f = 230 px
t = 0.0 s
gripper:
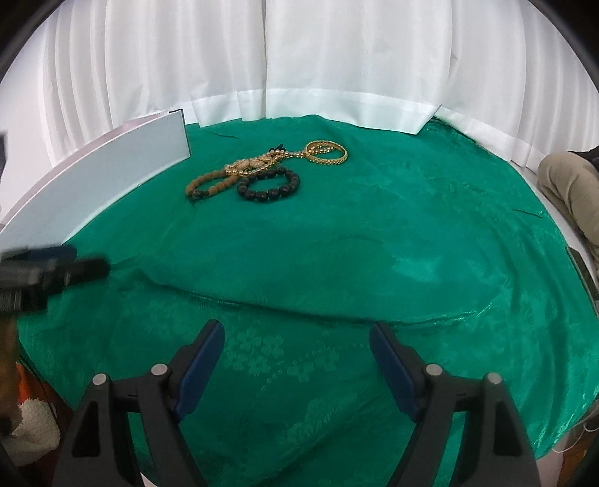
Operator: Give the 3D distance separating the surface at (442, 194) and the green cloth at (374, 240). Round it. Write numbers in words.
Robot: fifteen centimetres
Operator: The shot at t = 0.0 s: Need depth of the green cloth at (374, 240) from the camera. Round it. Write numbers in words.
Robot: eighteen centimetres
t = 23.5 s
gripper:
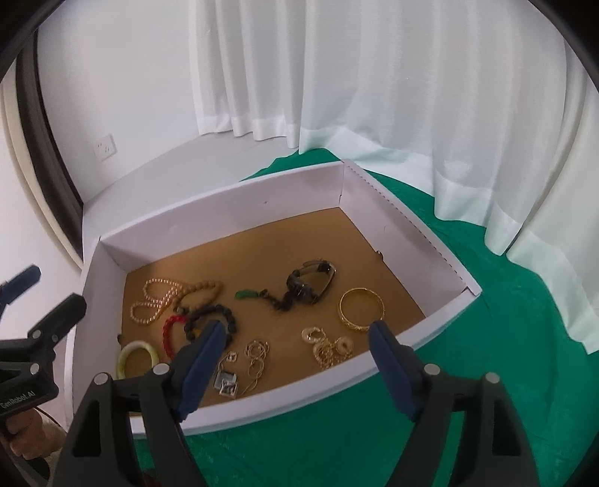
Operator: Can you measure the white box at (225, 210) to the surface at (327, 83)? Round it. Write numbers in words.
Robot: forty-one centimetres
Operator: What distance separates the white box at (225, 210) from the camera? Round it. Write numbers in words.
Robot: thirty-six centimetres
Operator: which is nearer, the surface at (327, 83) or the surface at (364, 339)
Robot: the surface at (364, 339)
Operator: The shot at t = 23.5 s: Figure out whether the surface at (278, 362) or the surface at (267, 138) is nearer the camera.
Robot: the surface at (278, 362)
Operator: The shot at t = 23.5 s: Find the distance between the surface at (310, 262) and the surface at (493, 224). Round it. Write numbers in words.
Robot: thirty-nine centimetres
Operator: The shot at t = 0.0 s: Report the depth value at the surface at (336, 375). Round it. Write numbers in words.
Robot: eleven centimetres
